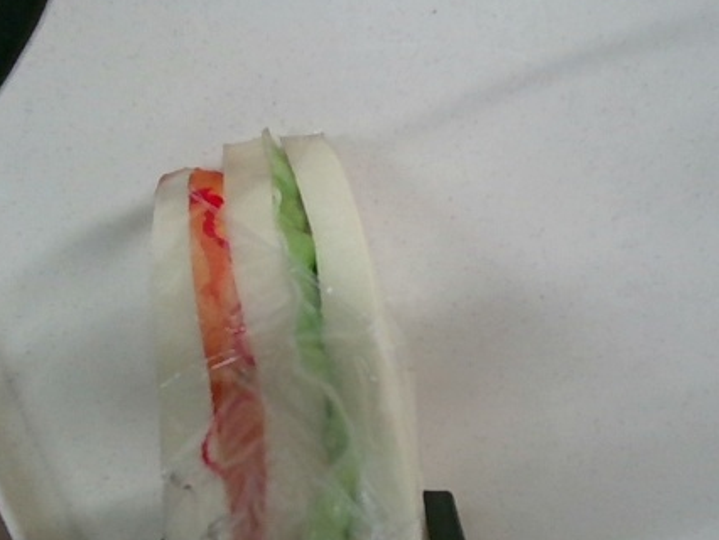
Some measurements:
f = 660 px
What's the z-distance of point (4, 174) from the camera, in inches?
7.1
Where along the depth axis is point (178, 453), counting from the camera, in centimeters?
11.6
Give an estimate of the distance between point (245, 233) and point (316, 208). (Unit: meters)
0.015
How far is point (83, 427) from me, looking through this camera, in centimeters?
19.0
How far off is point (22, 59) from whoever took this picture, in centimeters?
17.7
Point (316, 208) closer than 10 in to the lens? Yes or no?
yes
